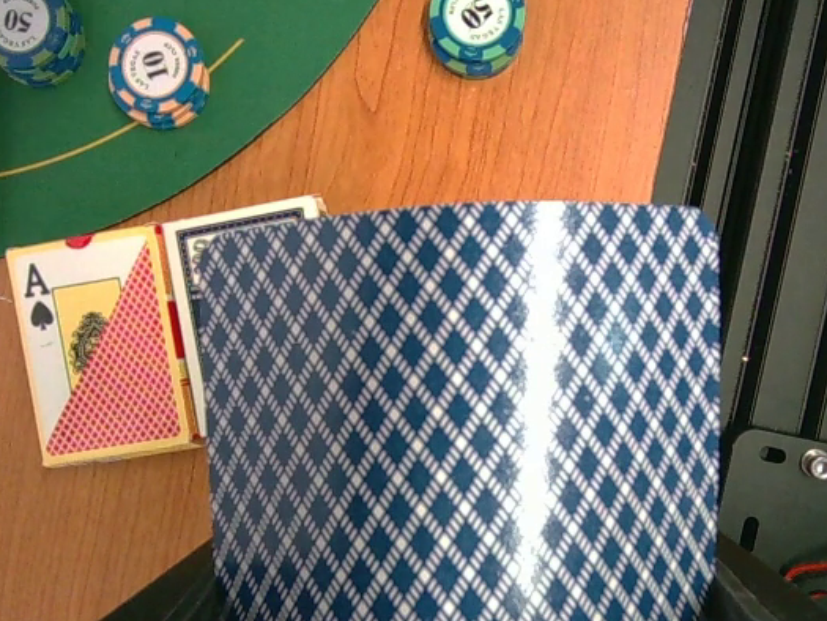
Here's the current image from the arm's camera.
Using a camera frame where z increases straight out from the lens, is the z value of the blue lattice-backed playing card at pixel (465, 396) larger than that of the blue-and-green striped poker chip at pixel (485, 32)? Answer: no
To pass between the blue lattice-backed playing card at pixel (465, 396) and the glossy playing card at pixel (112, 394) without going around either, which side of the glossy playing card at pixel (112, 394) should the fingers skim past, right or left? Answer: right
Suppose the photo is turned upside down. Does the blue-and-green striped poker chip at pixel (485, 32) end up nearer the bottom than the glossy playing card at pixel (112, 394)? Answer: yes
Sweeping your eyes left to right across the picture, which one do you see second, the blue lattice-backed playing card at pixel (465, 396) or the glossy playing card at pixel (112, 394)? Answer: the blue lattice-backed playing card
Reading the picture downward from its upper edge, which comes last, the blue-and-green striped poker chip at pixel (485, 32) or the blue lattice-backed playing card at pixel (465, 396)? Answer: the blue lattice-backed playing card
